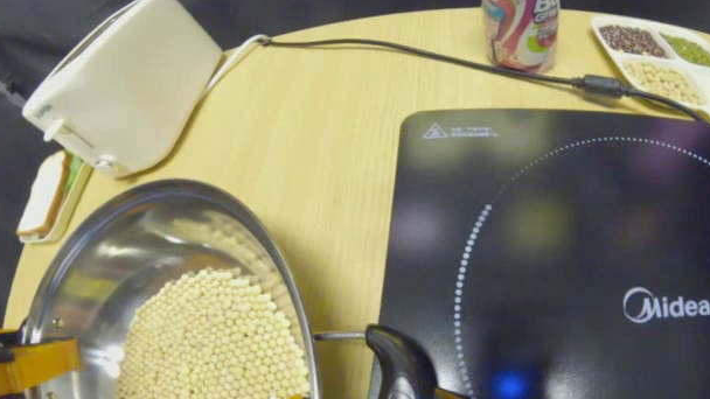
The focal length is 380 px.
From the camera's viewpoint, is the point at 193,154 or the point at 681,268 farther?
the point at 193,154

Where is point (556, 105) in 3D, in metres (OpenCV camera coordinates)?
(0.161, -0.094, 0.265)

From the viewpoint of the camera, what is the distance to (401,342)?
14.1 centimetres

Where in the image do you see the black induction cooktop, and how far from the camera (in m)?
(641, 226), 0.145 m

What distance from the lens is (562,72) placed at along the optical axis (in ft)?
0.929

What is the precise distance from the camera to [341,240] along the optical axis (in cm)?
25.0

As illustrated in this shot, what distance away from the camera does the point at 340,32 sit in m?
0.425

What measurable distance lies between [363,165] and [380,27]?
0.796 feet

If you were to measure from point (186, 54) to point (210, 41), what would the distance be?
6.6 centimetres

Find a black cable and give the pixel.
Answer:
(408,51)

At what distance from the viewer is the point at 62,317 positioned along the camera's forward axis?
7.97 inches

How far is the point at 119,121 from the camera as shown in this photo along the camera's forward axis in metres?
0.303

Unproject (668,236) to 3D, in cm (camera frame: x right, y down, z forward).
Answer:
(15.5, 1.2, 13.6)

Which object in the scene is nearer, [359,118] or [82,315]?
[82,315]

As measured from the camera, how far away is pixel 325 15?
48.1 cm

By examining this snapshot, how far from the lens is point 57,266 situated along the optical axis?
203 millimetres

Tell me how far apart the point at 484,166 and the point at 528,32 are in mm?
160

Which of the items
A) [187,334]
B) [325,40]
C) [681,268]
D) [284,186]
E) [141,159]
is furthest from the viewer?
[325,40]

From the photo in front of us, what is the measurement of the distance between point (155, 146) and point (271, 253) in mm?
273
